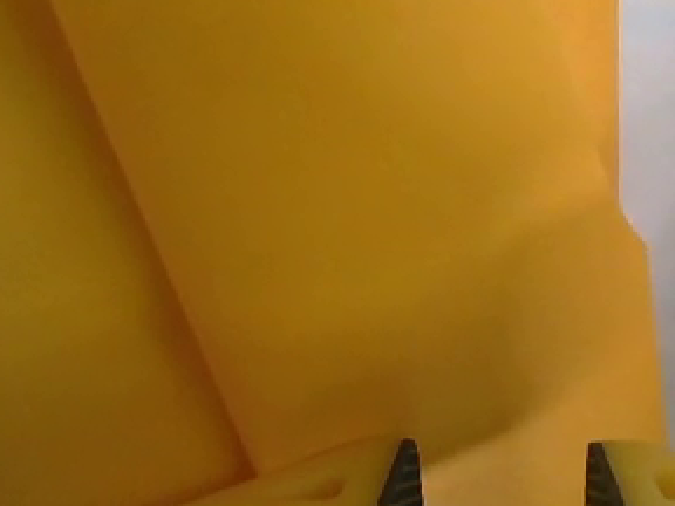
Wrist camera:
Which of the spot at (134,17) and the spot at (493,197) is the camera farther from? The spot at (493,197).
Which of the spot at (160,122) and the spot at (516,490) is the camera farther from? The spot at (516,490).
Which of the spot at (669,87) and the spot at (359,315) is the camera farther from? The spot at (669,87).
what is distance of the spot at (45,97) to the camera 0.07 meters.
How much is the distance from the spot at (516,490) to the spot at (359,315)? 0.03 meters.
